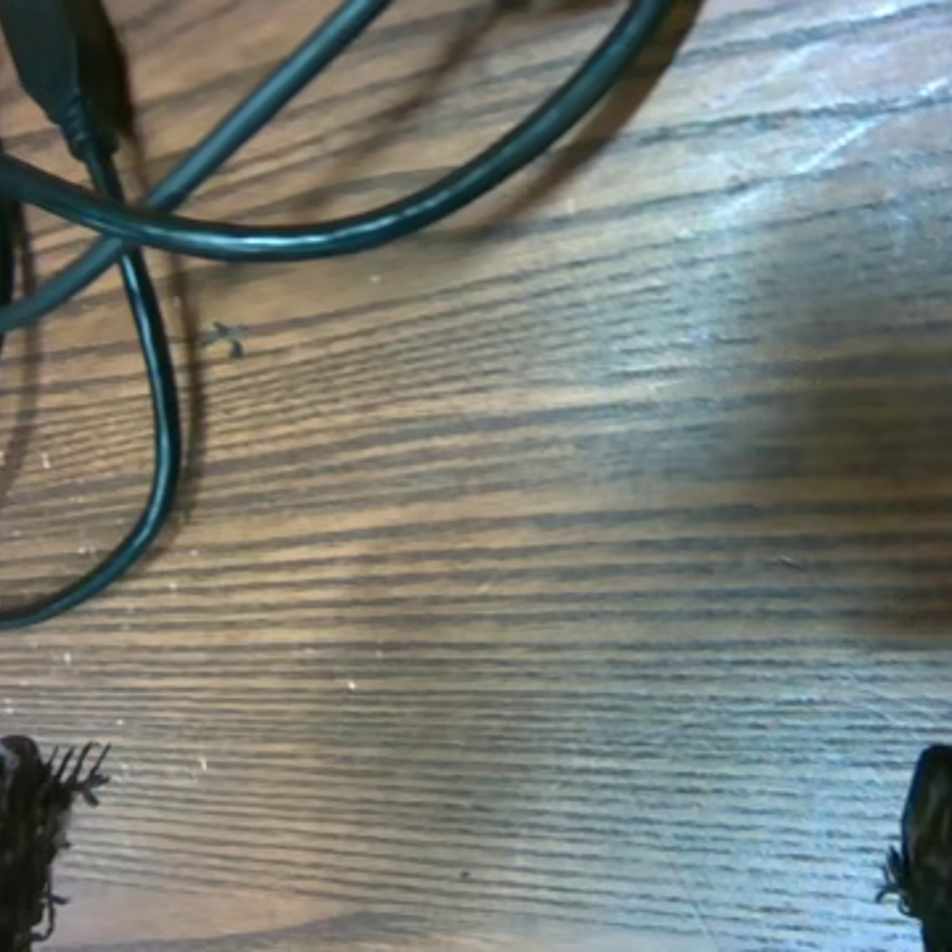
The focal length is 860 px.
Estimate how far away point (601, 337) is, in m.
0.129
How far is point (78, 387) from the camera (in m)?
0.169
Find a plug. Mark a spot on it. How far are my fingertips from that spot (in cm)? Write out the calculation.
Where the fingertips would meet: pixel (493, 786), depth ≈ 9.5 cm
Plug: pixel (83, 75), depth ≈ 14.8 cm
Forward = object depth − fingertip depth = 14.8 − 9.5 = 5.3 cm
Right of the fingertips ≈ -7.1 cm
Down from the fingertips ≈ -10.4 cm
Total distance = √(forward² + right² + down²) = √(5.3² + (-7.1)² + (-10.4)²) = 13.7 cm
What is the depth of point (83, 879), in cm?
19.5
